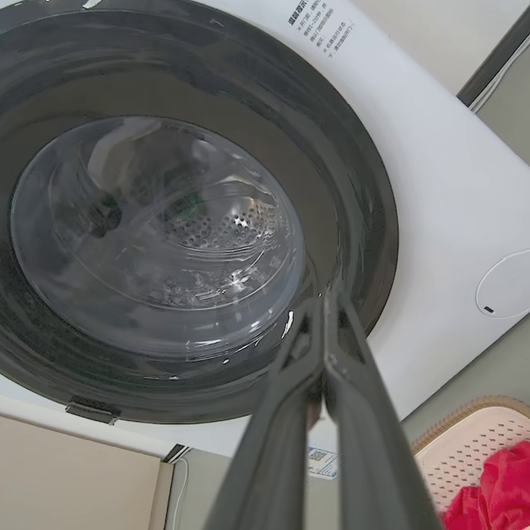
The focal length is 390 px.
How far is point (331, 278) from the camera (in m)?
0.434
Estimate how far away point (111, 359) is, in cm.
47.6
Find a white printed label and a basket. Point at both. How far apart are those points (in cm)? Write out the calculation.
White printed label: pixel (324, 27), depth ≈ 31.9 cm
Basket: pixel (493, 422), depth ≈ 41.4 cm
Gap across the image ≈ 41.0 cm
Depth gap = 41.4 − 31.9 = 9.5 cm
Distance = √(gap across the image² + depth gap²) = √(41.0² + 9.5²) = 42.1 cm
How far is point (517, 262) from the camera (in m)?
0.488
